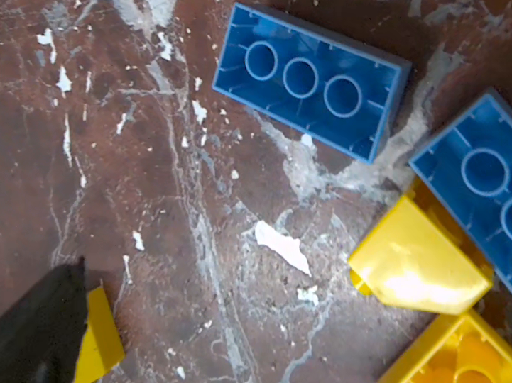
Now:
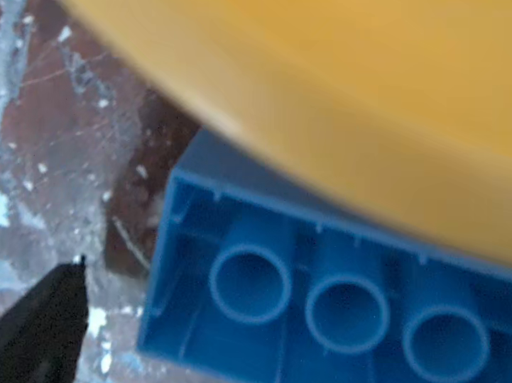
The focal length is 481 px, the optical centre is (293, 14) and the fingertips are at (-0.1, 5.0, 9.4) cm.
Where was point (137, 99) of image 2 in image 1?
out of view
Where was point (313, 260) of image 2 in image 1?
[287, 50]
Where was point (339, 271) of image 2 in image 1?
[297, 55]
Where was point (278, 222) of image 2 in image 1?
[274, 29]
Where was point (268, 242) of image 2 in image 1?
[270, 40]
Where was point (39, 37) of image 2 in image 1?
out of view
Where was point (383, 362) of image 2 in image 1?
[316, 107]
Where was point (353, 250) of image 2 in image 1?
[305, 45]
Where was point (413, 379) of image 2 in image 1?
[328, 116]
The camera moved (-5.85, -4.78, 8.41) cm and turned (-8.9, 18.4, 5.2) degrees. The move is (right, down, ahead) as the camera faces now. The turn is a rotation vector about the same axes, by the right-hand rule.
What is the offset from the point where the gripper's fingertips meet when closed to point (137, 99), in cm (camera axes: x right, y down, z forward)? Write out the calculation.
Match in image 1: out of view, so can't triangulate
Estimated depth ≈ 9.7 cm
Right of the camera = (x − centre x) × depth ÷ focal length = (137 − 293) × 9.7 ÷ 481 = -3.1 cm
Down from the camera = (y − centre y) × depth ÷ focal length = (99 − 14) × 9.7 ÷ 481 = 1.7 cm
From the fingertips = (right, down, depth) − fingertips = (-3.1, 1.7, 9.7) − (-0.1, 5.0, 9.4) = (-3.0, -3.3, 0.3) cm
Would the fingertips close on that exact spot? no
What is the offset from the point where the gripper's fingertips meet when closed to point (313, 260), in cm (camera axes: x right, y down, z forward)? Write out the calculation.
Match in image 1: (287, 50)
Lens distortion: small
Corrected for the turn = (287, 50) rotated by (8.9, -18.4, -5.2) degrees = (126, -18)
Shift in y = -18 − 260 = -278 px
Pixels from centre = -18 − 14 = -32 px
Depth = (focal length × move down − pixels from centre × move ahead) ÷ shift = (481 × (-4.78) − (-32) × 8.41) ÷ (-278) = (-2299.18 − (-269.12)) ÷ (-278) = -2030.06 ÷ (-278) = 7.3 cm
Right of the camera ≈ 0.3 cm
Down from the camera ≈ 3.5 cm
From the fingertips = (right, down, depth) − fingertips = (0.3, 3.5, 7.3) − (-0.1, 5.0, 9.4) = (0.4, -1.5, -2.1) cm
Would the fingertips close on that exact spot? no
